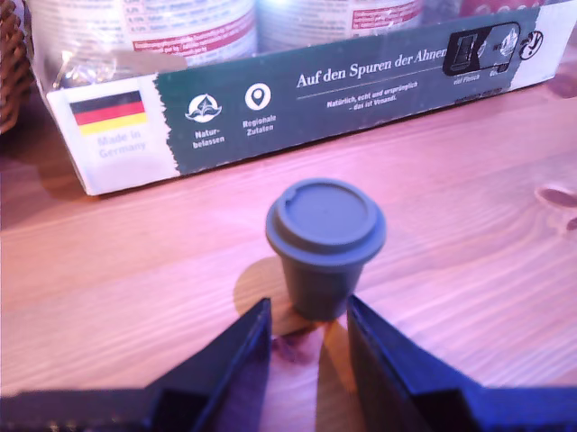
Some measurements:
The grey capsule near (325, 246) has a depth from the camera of 11 cm.
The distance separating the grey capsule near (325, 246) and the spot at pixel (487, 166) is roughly 14 cm.
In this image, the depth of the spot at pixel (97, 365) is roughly 13 cm.
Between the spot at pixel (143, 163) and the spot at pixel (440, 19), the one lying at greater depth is the spot at pixel (440, 19).
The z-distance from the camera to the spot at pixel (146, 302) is 15 cm.
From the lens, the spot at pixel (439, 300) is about 15 cm away.
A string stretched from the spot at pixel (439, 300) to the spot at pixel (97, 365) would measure 12 cm.
